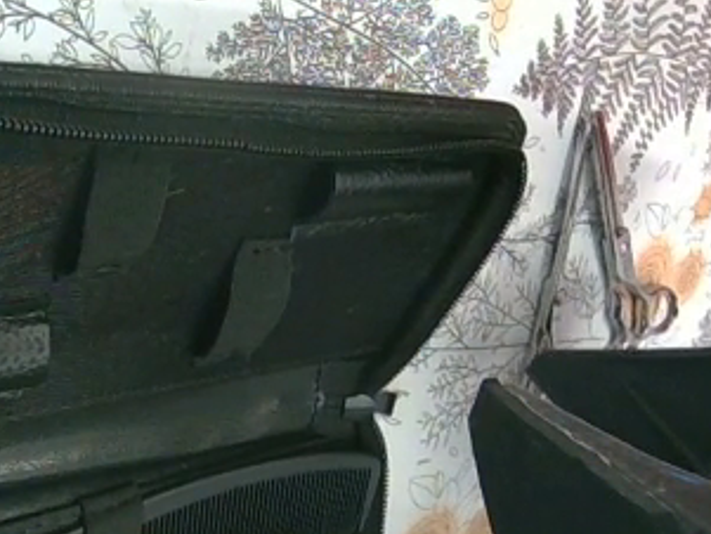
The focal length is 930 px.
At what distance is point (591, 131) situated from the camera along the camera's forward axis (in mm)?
388

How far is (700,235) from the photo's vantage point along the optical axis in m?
0.492

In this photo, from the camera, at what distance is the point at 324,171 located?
0.225 metres

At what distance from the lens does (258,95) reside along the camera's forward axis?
0.650ft

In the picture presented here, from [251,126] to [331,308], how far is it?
92mm

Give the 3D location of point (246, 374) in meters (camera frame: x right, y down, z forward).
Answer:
(-0.032, 0.031, 0.269)

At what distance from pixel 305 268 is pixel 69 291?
72mm

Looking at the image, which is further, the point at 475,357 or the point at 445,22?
the point at 475,357

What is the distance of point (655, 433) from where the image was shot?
1.102ft

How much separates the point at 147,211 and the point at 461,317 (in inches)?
7.38

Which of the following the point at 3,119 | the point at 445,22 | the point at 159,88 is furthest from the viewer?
the point at 445,22

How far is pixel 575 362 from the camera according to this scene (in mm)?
357

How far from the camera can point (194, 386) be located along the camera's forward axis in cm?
25.5

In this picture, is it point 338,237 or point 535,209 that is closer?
point 338,237

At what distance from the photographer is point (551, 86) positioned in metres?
0.360

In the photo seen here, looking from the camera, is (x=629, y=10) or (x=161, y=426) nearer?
(x=161, y=426)

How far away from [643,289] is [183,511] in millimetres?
270

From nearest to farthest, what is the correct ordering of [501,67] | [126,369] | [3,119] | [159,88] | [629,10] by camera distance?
[3,119]
[159,88]
[126,369]
[501,67]
[629,10]

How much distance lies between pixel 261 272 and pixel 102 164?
6.7 cm

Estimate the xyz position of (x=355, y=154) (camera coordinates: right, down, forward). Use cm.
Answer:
(0.0, -2.6, 22.2)

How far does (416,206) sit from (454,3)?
82mm

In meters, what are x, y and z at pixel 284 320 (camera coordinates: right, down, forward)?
(-0.020, 0.015, 0.263)

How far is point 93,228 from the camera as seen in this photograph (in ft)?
0.622
